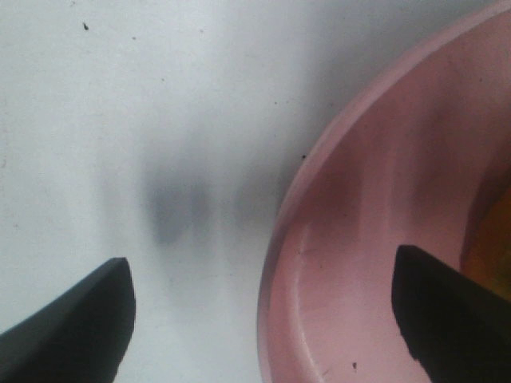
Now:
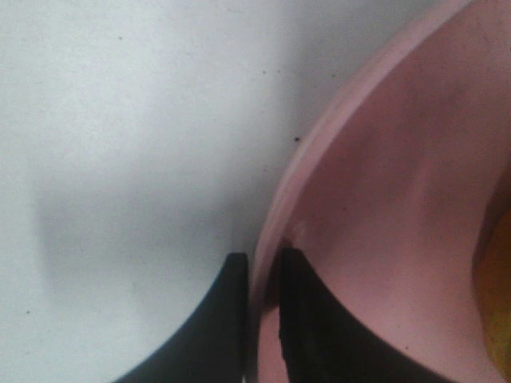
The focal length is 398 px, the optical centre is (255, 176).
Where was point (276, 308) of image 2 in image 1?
on the gripper
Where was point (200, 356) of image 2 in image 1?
on the gripper
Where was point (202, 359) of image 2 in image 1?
on the gripper
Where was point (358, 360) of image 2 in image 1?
on the gripper
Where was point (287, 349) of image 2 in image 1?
on the gripper
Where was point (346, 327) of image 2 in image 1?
on the gripper
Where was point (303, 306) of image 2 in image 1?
on the gripper
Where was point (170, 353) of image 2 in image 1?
on the gripper
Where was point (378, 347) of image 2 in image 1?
on the gripper
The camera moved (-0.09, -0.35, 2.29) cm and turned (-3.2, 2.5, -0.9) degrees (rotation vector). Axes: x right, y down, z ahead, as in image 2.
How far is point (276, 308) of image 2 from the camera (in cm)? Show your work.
In image 1: it moves with the camera, so can't triangulate
Estimated depth ≈ 9.8 cm
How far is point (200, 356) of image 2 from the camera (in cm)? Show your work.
In image 1: it moves with the camera, so can't triangulate
Estimated depth ≈ 6.7 cm
